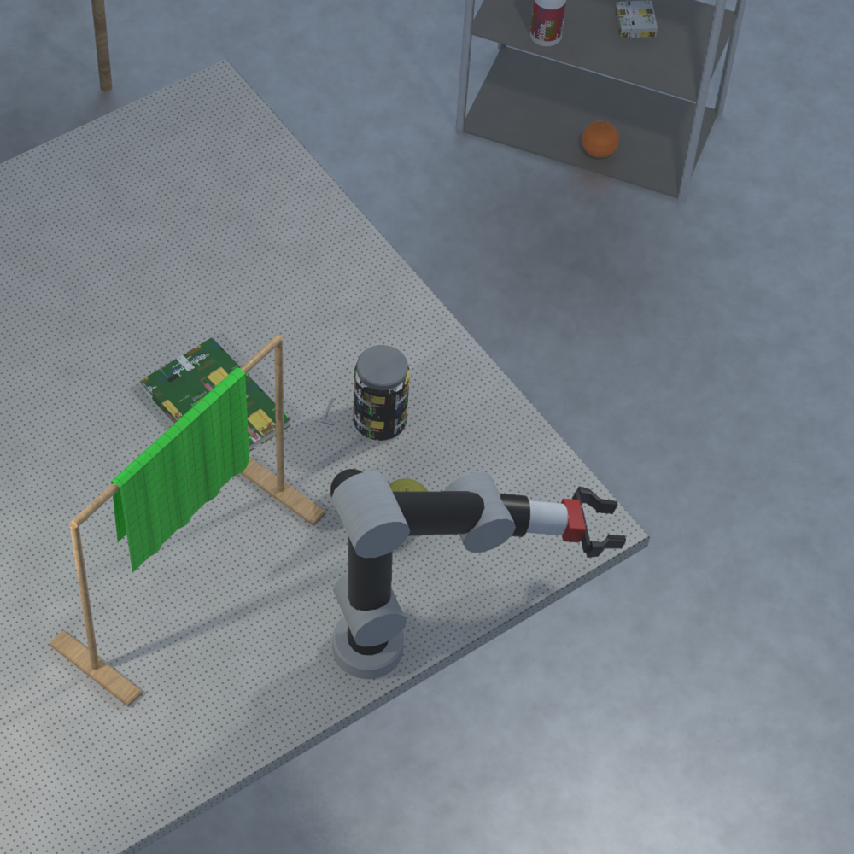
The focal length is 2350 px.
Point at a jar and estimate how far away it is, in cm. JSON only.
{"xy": [381, 393], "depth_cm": 364.1}
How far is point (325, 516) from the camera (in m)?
3.662
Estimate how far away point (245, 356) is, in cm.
383.5
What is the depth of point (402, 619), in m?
3.401
